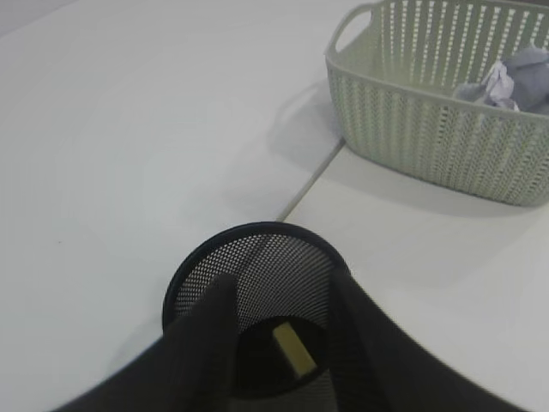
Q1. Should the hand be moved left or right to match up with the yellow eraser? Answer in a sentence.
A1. The lateral correction needed for the yellow eraser is to the right.

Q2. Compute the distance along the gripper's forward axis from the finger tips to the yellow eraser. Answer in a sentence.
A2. Measured along the approach axis, the fingertips are short of the yellow eraser by 0.091 m.

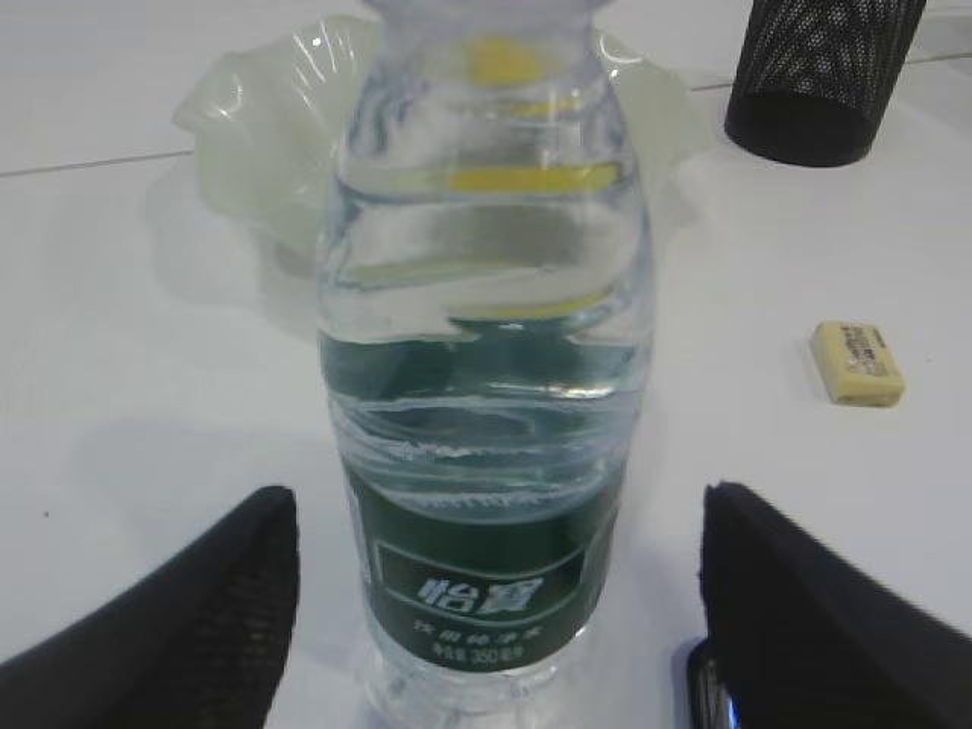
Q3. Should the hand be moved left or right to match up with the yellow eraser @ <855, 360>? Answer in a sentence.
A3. The lateral correction needed for the yellow eraser @ <855, 360> is to the right.

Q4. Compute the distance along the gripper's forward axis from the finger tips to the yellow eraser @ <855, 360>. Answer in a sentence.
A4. Measured along the approach axis, the fingertips are short of the yellow eraser @ <855, 360> by 0.144 m.

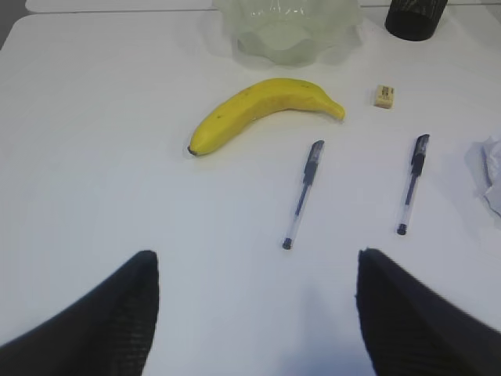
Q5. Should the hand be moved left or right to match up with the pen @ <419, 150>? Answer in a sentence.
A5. The lateral correction needed for the pen @ <419, 150> is to the right.

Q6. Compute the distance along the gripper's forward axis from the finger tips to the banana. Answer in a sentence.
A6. Measured along the approach axis, the fingertips are short of the banana by 0.376 m.

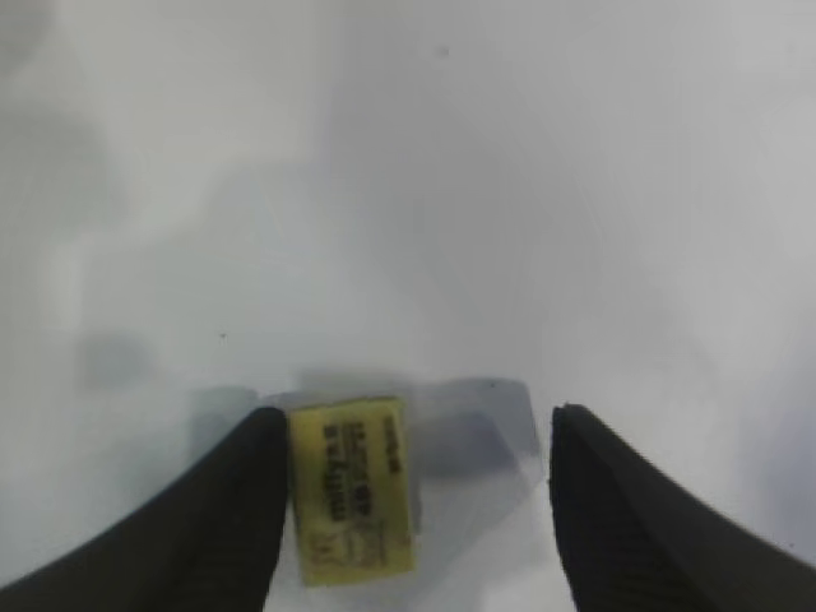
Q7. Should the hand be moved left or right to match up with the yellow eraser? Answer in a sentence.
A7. The lateral correction needed for the yellow eraser is to the left.

